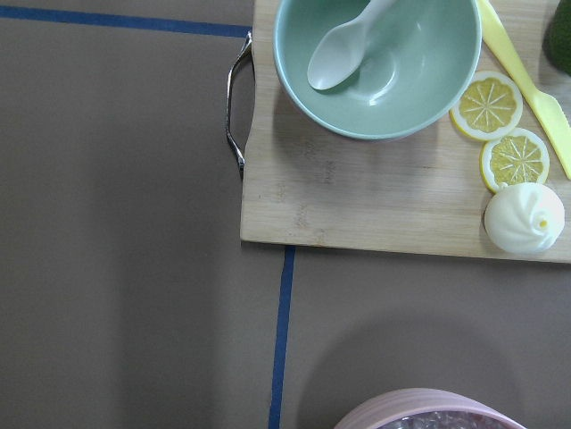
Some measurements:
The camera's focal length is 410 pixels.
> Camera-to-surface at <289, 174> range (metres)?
0.346 metres.
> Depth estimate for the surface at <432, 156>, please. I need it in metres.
0.347 metres.
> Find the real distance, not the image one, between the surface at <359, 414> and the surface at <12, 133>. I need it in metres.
0.368 metres.
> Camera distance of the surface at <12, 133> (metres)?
0.354 metres.
